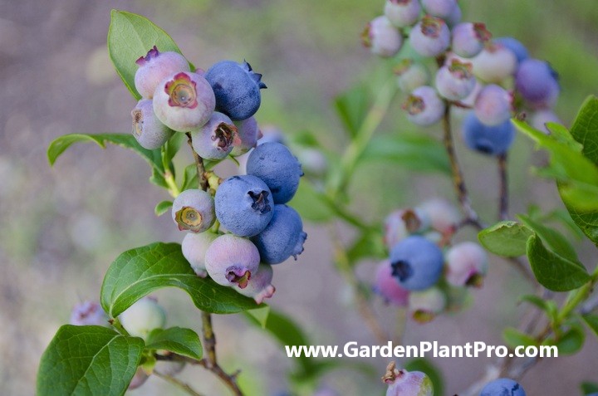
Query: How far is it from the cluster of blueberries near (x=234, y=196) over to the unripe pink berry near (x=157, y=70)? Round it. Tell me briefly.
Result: Estimated: 3 centimetres.
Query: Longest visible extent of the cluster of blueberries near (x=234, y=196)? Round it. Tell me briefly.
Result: About 6 centimetres, I think.
